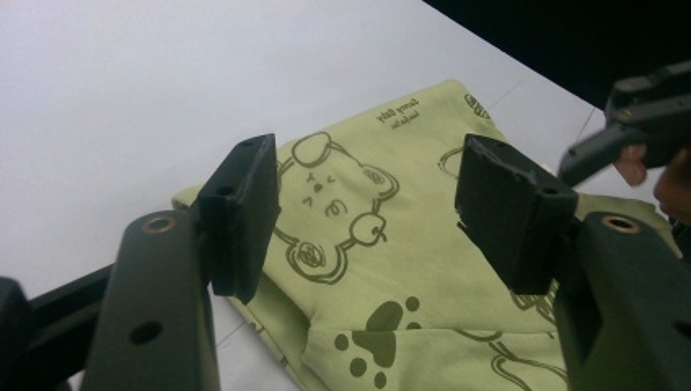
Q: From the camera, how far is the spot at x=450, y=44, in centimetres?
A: 46
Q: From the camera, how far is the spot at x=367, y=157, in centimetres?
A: 23
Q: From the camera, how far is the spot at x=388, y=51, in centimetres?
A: 39
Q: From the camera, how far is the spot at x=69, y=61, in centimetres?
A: 24
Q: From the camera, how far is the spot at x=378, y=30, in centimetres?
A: 42
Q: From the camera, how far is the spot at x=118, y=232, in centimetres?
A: 17
